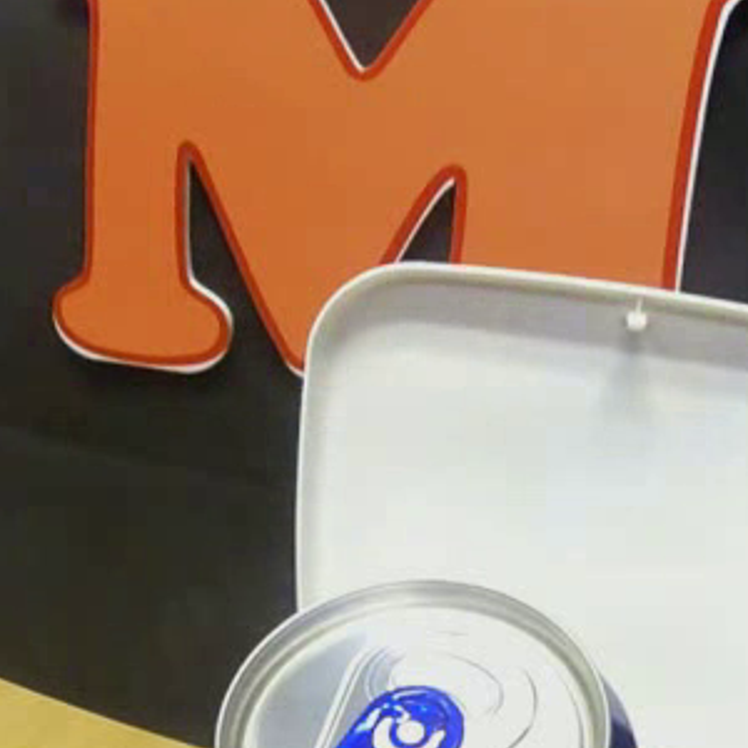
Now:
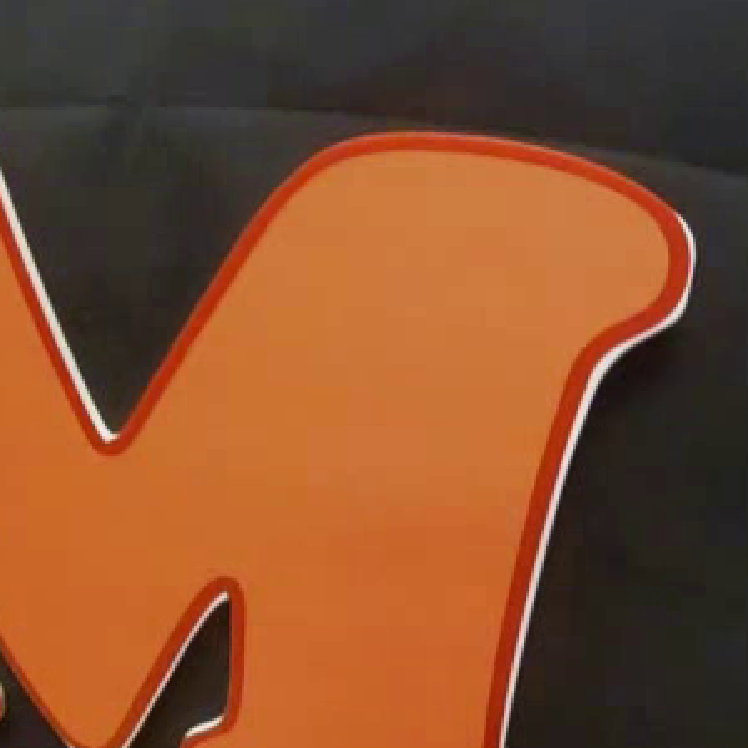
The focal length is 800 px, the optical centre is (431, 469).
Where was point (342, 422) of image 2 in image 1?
[546, 48]
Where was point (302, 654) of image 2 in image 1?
[514, 236]
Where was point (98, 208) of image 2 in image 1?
out of view
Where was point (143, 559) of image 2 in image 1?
[385, 166]
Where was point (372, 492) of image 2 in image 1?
[570, 97]
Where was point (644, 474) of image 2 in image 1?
out of view
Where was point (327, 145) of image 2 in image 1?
out of view
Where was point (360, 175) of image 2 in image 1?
out of view
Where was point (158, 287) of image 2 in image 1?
out of view
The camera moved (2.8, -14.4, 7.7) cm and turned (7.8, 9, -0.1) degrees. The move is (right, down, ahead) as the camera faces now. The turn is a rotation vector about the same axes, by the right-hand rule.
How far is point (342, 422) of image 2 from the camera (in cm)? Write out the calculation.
Same point in image 1: (546, 48)
Lens distortion: too large to triangulate
Depth by eye: about 24.7 cm
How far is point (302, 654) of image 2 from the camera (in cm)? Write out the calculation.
Same point in image 1: (514, 236)
Lens distortion: too large to triangulate
Depth by eye: about 27.7 cm
